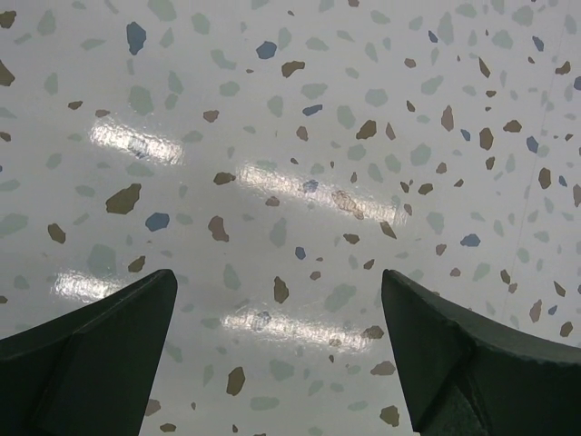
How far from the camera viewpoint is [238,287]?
25.0cm

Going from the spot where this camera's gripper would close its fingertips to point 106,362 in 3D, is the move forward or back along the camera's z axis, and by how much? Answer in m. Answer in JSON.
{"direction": "back", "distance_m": 0.055}

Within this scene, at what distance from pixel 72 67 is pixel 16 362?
224 millimetres

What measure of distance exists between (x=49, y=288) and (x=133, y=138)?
110mm

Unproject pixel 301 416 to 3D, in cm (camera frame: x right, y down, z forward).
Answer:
(0.4, 14.5, 26.1)

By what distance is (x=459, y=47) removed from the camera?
294 millimetres

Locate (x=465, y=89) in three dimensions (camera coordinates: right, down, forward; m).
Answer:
(0.142, -0.110, 0.295)

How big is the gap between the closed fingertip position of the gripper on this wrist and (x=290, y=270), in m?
0.112

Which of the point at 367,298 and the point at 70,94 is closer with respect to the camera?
the point at 70,94

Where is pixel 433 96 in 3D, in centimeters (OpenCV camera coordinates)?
(11.2, -10.1, 28.8)

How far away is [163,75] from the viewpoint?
0.783ft

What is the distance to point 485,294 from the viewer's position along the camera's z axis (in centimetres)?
29.9

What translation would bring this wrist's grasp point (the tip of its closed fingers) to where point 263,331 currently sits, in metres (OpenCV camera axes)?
(-0.015, 0.055, 0.106)

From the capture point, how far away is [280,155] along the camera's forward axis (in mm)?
258

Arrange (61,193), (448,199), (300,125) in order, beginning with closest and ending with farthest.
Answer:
(61,193), (300,125), (448,199)

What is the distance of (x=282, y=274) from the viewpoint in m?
0.258

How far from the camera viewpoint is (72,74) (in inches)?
8.87

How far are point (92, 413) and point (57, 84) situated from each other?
21.7cm

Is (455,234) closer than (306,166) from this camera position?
No

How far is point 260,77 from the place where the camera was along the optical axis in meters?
0.254

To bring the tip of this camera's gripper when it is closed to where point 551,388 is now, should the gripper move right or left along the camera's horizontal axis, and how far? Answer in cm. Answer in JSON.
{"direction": "right", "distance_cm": 4.7}

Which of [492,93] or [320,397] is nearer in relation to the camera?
[320,397]

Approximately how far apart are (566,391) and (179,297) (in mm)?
226

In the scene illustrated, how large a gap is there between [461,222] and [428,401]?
22.5cm

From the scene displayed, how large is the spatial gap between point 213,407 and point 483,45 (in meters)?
0.359

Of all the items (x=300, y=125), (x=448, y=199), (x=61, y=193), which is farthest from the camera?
(x=448, y=199)

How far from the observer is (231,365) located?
24.9cm
